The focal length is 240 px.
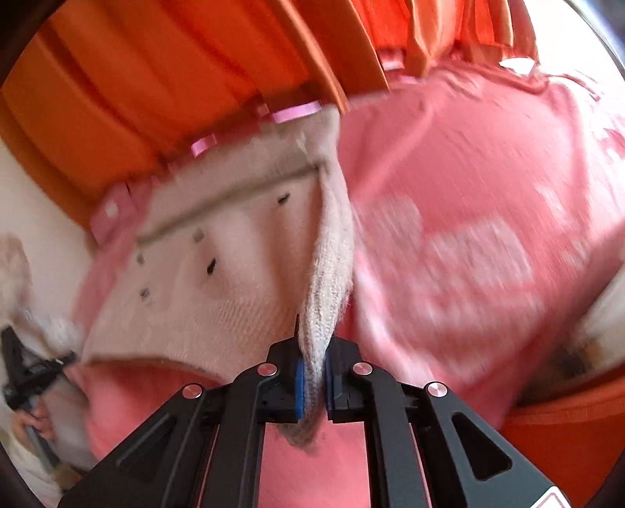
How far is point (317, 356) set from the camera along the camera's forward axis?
0.304ft

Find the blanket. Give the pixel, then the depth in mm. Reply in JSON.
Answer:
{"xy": [468, 234], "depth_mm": 202}

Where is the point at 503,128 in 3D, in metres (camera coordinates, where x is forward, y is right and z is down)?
(0.245, 0.289, -0.204)

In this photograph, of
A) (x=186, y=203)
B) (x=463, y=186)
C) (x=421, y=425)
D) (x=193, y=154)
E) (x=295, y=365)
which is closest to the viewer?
(x=421, y=425)

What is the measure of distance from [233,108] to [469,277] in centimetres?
62.5

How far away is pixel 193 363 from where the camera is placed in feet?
0.66

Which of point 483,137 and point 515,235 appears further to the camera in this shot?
point 483,137

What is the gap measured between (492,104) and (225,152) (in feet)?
1.82

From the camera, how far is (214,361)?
192 millimetres

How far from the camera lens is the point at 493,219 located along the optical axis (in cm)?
19.7

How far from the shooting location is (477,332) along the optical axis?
0.16 metres

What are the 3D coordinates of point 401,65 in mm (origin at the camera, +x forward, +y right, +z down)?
(426, 211, -483)

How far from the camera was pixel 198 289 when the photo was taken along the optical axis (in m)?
0.24

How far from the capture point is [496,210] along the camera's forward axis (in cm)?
19.9

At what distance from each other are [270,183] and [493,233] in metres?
0.27

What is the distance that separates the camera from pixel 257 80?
1.398ft

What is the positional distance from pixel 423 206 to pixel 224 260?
0.22 m

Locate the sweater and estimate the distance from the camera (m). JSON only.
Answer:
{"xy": [234, 273], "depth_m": 0.226}

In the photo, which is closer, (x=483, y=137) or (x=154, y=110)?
(x=483, y=137)
